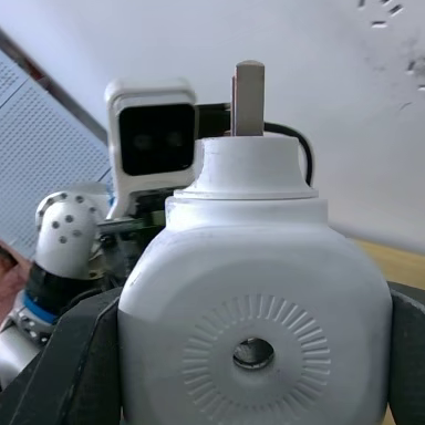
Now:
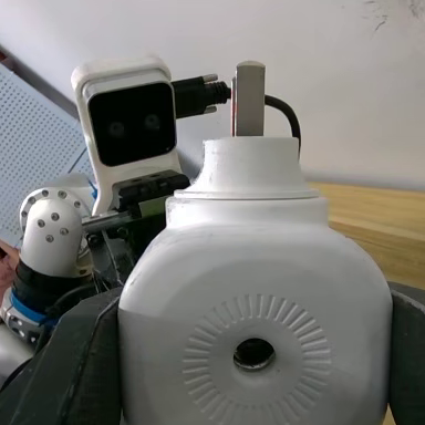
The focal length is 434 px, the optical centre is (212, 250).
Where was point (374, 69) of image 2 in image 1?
[398, 142]
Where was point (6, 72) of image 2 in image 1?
[40, 91]
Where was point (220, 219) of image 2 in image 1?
moved
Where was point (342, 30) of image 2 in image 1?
[369, 104]
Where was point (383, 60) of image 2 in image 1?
[407, 135]
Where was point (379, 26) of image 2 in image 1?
[405, 106]
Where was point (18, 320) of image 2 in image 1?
moved
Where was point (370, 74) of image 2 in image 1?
[393, 146]
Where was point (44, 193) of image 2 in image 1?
moved
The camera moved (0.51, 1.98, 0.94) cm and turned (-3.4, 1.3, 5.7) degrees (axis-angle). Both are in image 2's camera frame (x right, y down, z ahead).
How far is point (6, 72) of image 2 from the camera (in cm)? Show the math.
In image 1: (40, 91)
Lens distortion: small
With the camera's turn undone = (40, 91) rotated by (3.4, -1.3, -5.7) degrees = (8, 79)
Disparity in y = 79 - 72 = 7 px, too small to triangulate
Depth by eye ≈ 130.1 cm
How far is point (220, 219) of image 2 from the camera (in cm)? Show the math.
In image 1: it moved, so can't triangulate
Depth by eye ≈ 9.0 cm
